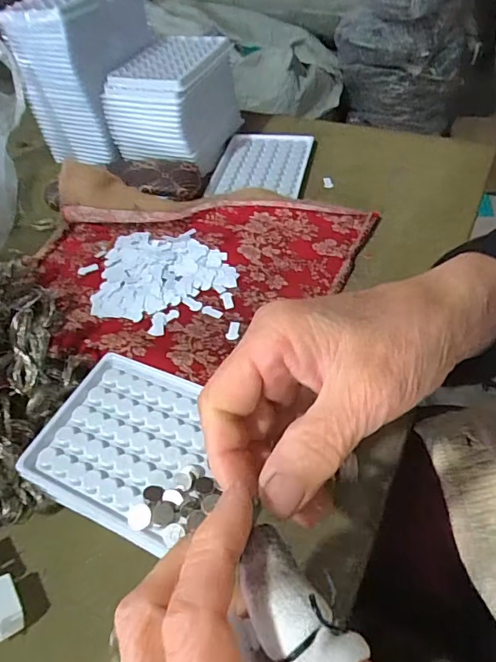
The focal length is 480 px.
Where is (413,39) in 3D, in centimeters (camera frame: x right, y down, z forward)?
(48.1, -84.6, 138.5)

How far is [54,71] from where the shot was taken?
1.549 feet

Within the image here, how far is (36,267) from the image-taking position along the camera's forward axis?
0.428 meters

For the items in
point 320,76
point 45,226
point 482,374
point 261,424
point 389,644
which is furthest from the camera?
point 320,76

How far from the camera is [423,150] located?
0.522 meters

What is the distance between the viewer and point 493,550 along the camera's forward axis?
29.2 cm

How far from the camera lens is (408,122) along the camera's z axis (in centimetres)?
158.6

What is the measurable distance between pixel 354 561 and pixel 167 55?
0.500 meters

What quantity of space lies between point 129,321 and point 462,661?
348 mm

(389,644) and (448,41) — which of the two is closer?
(389,644)

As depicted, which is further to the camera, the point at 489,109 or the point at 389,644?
the point at 489,109

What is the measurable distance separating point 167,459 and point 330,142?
40.9 cm

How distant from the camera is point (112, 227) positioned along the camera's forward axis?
0.451m

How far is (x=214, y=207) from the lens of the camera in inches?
17.42

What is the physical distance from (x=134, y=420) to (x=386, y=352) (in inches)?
7.10

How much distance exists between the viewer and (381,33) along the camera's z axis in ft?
4.665

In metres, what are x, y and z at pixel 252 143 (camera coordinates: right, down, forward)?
(0.005, -0.216, 0.549)

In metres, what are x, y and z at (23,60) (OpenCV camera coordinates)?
(-0.230, -0.277, 0.479)

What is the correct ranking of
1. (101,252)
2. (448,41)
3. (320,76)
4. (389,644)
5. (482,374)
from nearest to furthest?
(482,374) → (389,644) → (101,252) → (448,41) → (320,76)

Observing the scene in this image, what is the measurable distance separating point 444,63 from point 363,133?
1227 mm

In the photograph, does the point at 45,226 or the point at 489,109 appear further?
the point at 489,109

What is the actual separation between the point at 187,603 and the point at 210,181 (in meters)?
0.440

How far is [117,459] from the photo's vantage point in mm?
285
